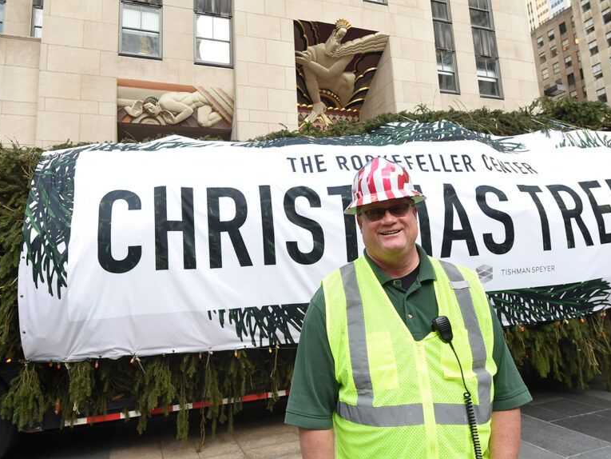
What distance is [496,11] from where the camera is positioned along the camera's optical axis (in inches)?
745

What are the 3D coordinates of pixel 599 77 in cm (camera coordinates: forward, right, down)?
(5574, 3933, -2035)

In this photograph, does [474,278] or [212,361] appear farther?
[212,361]

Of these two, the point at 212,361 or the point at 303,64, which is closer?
the point at 212,361

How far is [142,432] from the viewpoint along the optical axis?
14.2 ft

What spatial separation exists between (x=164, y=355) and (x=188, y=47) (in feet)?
41.5

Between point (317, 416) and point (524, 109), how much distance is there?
252 inches

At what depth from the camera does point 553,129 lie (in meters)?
5.72

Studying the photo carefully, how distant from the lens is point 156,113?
13.3 meters

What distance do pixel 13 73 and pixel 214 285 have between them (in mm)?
12403

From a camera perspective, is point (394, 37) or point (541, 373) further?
point (394, 37)

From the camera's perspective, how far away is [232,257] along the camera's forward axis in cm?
407

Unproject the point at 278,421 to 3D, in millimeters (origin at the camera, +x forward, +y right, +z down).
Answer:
(4919, -318, 2250)

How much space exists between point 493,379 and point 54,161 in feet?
14.5

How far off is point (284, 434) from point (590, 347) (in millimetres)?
3571

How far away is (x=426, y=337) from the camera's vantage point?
1611 millimetres

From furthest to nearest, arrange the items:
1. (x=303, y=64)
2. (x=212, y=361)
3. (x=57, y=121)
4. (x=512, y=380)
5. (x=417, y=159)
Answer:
(x=303, y=64)
(x=57, y=121)
(x=417, y=159)
(x=212, y=361)
(x=512, y=380)

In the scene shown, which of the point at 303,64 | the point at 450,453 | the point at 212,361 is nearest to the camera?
the point at 450,453

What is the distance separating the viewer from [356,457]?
5.05 ft

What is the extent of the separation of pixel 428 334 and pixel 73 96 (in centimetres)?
1382

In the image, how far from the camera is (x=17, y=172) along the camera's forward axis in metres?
4.29

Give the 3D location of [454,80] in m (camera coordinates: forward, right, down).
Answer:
(17.47, 6.22, -6.23)

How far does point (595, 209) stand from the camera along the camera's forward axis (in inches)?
197
